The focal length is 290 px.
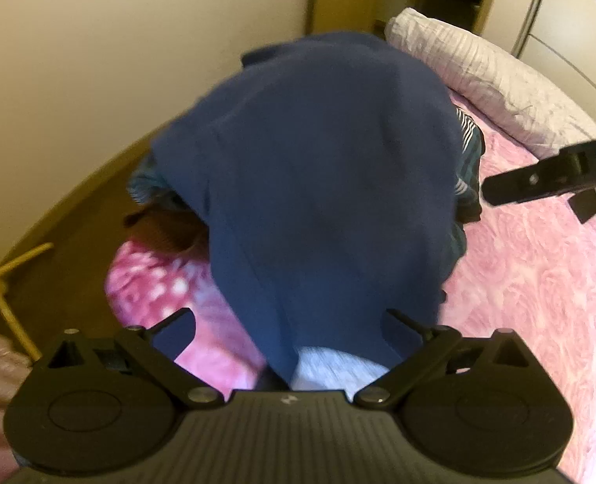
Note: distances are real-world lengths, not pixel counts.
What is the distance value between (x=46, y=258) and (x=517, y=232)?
1375mm

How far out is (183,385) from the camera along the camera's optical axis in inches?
2.48

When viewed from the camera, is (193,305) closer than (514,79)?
Yes

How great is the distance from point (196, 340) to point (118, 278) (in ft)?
0.368

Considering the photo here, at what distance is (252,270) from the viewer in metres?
0.206

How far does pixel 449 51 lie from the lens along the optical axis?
1.712ft

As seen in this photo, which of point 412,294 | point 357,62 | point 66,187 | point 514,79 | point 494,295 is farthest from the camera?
point 66,187

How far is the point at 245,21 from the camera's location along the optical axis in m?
1.072

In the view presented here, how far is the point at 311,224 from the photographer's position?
20.4 centimetres

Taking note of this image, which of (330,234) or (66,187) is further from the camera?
(66,187)

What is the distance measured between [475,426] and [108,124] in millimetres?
1209

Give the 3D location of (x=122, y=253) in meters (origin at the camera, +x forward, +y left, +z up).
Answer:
(0.275, 0.190, -0.013)

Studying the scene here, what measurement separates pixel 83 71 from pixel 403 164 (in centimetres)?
102.8

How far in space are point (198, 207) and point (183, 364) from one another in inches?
5.45

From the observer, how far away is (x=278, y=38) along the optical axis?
4.312 feet

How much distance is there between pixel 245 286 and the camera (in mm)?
206

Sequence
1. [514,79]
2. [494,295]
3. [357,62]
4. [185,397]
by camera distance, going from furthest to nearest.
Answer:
[514,79] → [494,295] → [357,62] → [185,397]

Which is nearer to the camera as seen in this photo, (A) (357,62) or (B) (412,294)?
(B) (412,294)

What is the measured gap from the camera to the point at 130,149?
1.015 metres

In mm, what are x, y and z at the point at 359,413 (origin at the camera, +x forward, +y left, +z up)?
(55, -14, -38)

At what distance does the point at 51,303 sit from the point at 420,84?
1.139 m

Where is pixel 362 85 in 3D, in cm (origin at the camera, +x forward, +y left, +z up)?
(22.7, -5.8, 13.8)

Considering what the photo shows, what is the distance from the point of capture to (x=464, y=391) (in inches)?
2.17
